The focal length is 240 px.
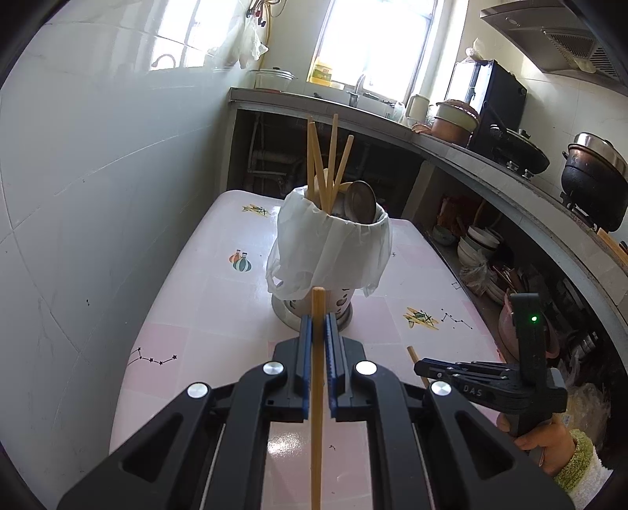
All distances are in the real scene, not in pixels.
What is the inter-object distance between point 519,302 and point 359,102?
5.433 ft

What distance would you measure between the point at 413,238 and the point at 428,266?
12.8cm

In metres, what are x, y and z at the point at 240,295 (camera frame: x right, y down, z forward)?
(-0.106, 0.045, 0.335)

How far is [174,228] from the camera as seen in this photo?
76.2 cm

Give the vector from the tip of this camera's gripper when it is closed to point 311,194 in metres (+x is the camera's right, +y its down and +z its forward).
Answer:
(-0.003, -0.108, 0.117)

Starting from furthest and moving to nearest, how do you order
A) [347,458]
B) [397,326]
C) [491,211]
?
[491,211] > [397,326] > [347,458]

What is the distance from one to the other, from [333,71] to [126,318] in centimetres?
182.3

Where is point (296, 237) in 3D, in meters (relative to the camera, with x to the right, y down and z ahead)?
(-0.017, -0.026, 0.233)

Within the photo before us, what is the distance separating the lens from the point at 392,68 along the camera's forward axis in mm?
1312

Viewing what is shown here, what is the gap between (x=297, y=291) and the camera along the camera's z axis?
0.253 m

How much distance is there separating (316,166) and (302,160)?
1.347 metres

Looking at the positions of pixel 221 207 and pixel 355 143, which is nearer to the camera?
pixel 221 207

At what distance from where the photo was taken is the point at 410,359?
310 millimetres

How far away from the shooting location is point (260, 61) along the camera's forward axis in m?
1.115

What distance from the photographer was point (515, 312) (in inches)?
5.78

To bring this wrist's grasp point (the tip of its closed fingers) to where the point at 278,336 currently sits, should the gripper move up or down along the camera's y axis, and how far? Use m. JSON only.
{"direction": "down", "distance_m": 0.057}

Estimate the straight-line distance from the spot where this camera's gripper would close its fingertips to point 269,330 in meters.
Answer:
0.187

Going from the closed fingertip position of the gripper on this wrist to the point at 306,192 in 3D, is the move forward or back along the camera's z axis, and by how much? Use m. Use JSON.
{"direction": "forward", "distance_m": 0.121}

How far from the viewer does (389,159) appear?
1.413 m

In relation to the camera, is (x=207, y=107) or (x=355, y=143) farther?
(x=355, y=143)

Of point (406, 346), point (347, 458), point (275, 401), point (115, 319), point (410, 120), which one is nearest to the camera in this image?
point (275, 401)

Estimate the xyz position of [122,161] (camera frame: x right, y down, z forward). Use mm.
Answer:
(-427, -228, 373)

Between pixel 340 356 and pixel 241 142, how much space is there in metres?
1.459

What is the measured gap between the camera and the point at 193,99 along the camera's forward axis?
0.592m

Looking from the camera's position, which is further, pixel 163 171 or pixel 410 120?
pixel 410 120

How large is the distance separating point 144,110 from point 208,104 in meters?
0.429

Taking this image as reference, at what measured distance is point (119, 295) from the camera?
462 millimetres
